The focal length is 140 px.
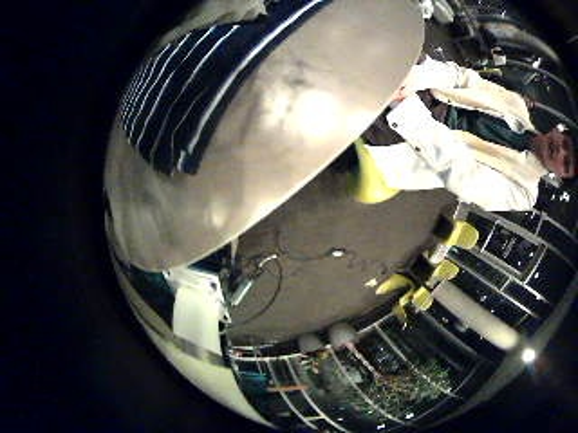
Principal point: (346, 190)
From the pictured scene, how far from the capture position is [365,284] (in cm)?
172.6

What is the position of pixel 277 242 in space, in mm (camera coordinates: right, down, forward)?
(-516, 386, 901)

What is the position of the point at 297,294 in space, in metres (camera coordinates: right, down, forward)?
(-0.536, 1.125, 1.182)

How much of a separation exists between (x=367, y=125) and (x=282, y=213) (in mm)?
889

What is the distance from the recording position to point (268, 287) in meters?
0.989

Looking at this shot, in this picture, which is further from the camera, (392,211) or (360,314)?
(360,314)

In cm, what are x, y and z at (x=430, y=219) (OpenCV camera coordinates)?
(140.6, 47.7, 202.5)

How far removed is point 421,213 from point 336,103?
80.11 inches

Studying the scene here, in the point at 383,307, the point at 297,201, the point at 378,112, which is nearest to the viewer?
the point at 378,112

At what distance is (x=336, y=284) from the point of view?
1.408m

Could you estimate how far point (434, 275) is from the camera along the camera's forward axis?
2.160 meters

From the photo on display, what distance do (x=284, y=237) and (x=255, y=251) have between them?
0.258 metres

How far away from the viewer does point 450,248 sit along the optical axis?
2.662 m

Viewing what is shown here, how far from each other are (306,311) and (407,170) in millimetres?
2030

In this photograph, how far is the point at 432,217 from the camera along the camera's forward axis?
80.42 inches

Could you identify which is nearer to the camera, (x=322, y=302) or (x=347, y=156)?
(x=347, y=156)

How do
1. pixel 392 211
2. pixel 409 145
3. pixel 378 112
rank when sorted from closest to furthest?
pixel 378 112 → pixel 409 145 → pixel 392 211

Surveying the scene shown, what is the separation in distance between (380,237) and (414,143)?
133.8 centimetres

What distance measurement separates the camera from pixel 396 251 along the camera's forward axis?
5.859 feet

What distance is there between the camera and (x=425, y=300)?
1.487 metres

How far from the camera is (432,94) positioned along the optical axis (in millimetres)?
380

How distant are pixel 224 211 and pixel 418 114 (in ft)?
1.235

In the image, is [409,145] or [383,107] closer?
[383,107]
